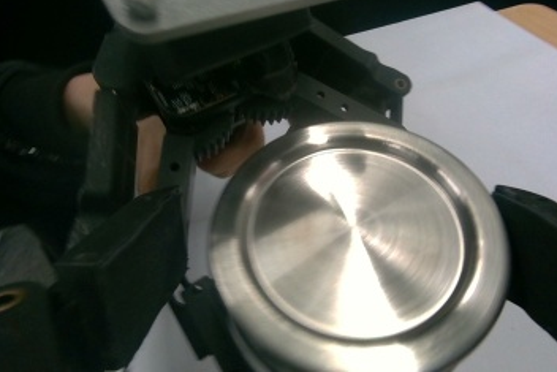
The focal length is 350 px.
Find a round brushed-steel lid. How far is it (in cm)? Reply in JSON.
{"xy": [358, 254], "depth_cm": 7.4}
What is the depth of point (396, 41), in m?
0.448
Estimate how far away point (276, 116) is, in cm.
12.5
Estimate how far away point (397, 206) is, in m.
0.079
